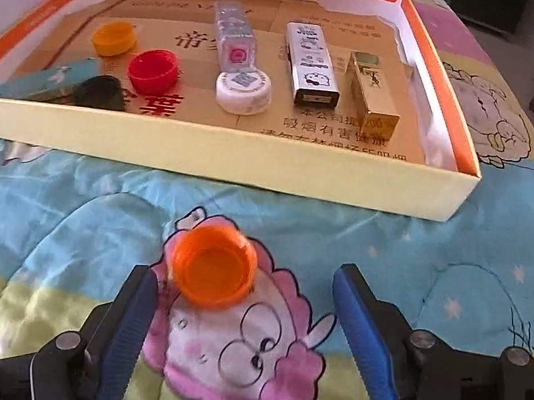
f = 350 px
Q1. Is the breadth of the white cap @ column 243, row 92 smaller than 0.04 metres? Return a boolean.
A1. True

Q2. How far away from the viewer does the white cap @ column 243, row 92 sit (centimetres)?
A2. Around 17.9 centimetres

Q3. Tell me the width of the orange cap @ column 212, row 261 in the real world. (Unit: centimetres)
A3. Around 3.2 centimetres

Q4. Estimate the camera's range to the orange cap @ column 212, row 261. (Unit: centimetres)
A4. Around 12.9 centimetres

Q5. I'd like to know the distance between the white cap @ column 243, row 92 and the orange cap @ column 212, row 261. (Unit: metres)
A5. Around 0.092 metres

